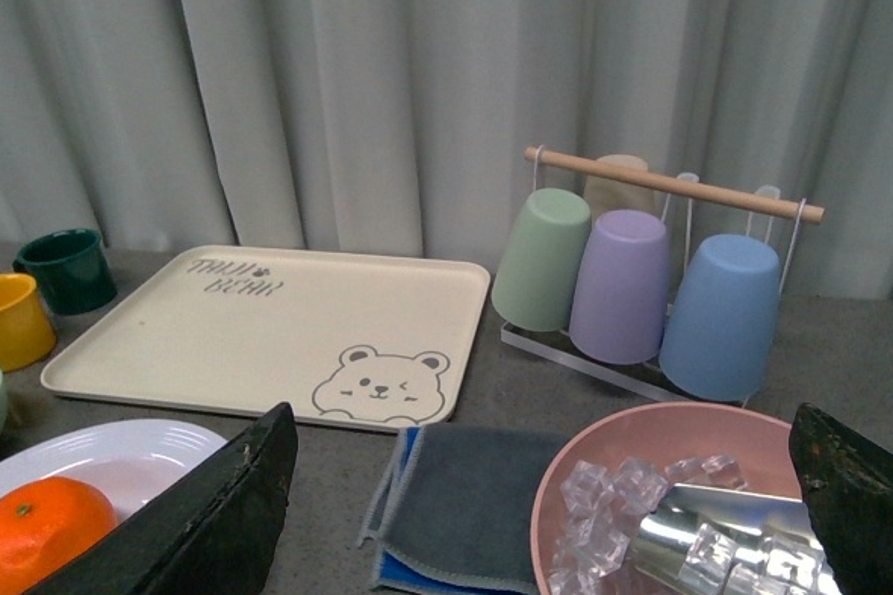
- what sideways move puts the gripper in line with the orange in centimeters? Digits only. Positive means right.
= -26.3
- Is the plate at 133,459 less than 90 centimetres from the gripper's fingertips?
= yes
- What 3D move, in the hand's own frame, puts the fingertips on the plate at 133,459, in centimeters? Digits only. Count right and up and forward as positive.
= [-26.5, -26.3, 24.0]
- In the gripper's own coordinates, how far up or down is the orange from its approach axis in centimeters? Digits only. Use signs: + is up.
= -22.7
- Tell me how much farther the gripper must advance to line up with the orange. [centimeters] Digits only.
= 16.0
